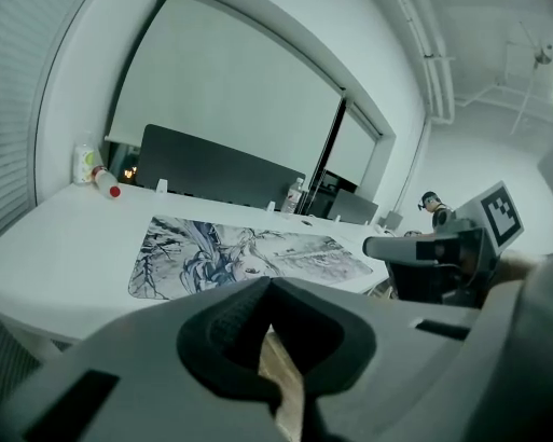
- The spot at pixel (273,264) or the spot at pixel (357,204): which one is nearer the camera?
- Of the spot at pixel (357,204) and the spot at pixel (273,264), the one nearer the lens is the spot at pixel (273,264).
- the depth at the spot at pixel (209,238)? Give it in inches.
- Along the camera's viewing axis, the spot at pixel (209,238) is 17.5in out.
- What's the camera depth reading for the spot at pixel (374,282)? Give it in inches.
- Along the camera's viewing axis, the spot at pixel (374,282) is 21.7in out.
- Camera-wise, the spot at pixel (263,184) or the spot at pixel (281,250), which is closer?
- Between the spot at pixel (263,184) and the spot at pixel (281,250), the lens is nearest to the spot at pixel (281,250).
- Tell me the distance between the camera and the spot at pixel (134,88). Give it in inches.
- The depth at the spot at pixel (134,88) is 16.2in.
